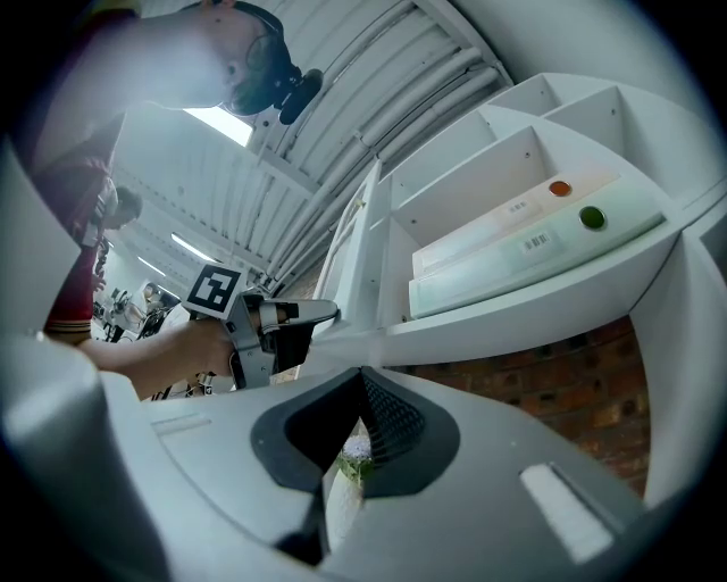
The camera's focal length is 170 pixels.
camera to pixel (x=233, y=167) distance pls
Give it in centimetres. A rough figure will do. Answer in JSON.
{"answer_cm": 141}
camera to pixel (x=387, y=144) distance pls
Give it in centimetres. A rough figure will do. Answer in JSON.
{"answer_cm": 97}
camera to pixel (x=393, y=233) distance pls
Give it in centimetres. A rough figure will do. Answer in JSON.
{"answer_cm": 40}
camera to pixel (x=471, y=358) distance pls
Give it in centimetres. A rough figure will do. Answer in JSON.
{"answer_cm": 34}
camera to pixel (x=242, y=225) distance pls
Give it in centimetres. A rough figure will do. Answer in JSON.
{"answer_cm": 213}
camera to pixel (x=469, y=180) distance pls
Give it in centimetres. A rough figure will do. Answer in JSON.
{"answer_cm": 31}
